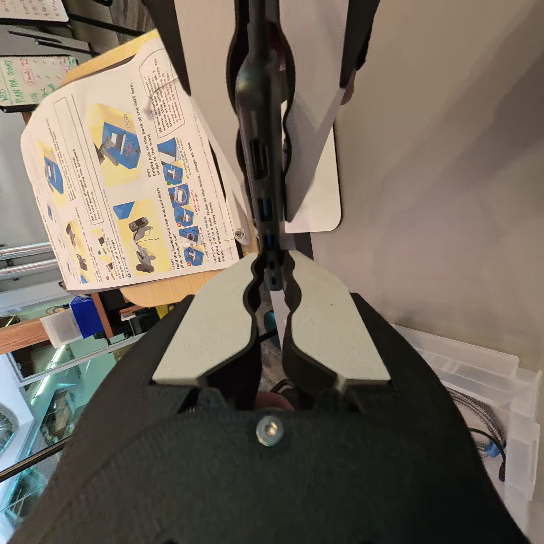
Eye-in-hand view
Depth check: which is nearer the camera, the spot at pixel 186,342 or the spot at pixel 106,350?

spot at pixel 186,342

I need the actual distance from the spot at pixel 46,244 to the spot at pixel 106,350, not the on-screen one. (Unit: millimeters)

1687

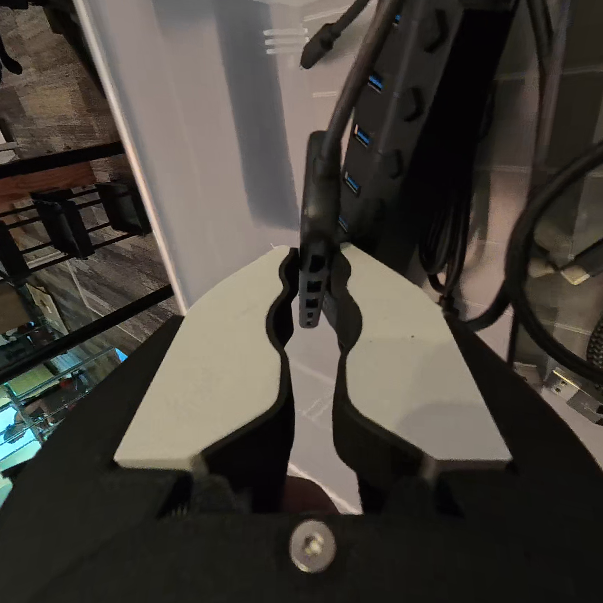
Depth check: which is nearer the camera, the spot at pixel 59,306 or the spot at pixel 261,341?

spot at pixel 261,341

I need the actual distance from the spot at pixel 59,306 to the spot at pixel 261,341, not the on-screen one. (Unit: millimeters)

5467

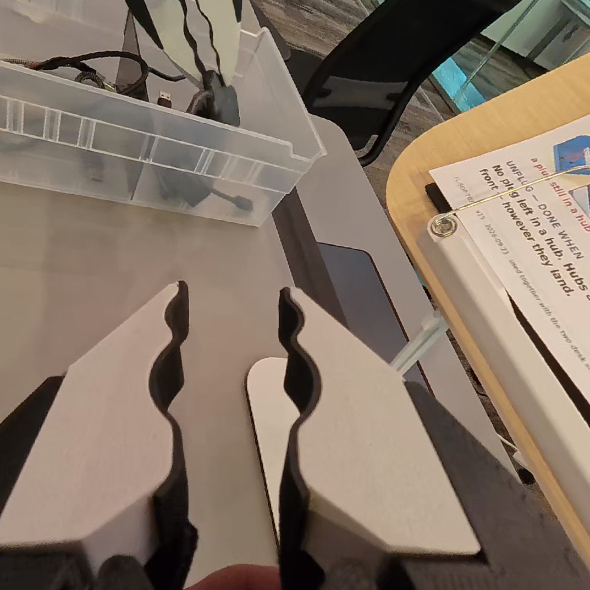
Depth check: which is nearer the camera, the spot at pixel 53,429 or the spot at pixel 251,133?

spot at pixel 53,429

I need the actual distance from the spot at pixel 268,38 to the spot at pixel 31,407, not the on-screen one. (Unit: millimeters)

484

